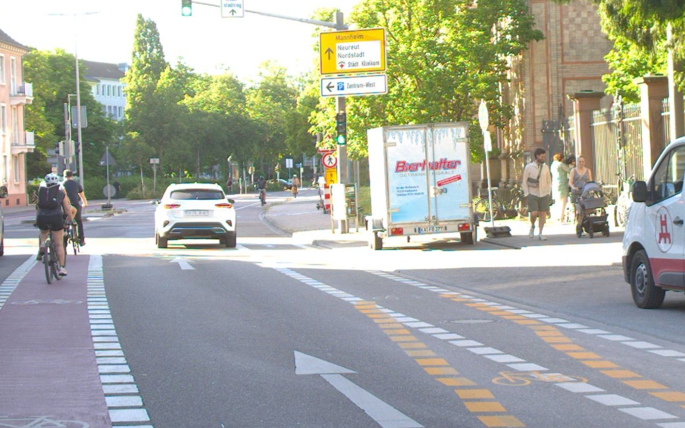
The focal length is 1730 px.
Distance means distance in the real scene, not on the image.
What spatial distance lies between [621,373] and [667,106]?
2256cm

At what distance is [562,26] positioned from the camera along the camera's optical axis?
153ft

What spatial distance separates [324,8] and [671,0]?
20297mm

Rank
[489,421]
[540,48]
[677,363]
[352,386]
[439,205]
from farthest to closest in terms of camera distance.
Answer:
[540,48], [439,205], [677,363], [352,386], [489,421]

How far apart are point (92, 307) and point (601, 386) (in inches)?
379

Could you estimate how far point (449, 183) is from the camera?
116 feet

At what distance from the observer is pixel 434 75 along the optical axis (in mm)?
48612

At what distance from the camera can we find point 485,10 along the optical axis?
152 feet

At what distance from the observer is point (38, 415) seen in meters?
11.5

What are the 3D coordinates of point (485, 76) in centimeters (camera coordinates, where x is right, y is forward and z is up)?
(375, 4535, 357)

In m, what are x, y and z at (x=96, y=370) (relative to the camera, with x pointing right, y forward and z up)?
(-1.99, 14.14, -1.26)

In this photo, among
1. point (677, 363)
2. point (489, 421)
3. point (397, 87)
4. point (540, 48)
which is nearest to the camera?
point (489, 421)

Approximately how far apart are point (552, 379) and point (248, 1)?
104 ft

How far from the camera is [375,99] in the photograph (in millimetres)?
46017

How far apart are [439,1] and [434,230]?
54.0ft

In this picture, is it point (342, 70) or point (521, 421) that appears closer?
point (521, 421)

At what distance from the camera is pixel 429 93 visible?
153 ft

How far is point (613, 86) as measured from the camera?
153 feet

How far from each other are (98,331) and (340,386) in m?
5.44

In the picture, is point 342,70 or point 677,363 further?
point 342,70

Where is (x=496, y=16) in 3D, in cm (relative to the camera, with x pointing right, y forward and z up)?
(410, 4604, 522)

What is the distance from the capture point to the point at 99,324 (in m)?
18.5

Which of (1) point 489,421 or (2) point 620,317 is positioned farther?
(2) point 620,317
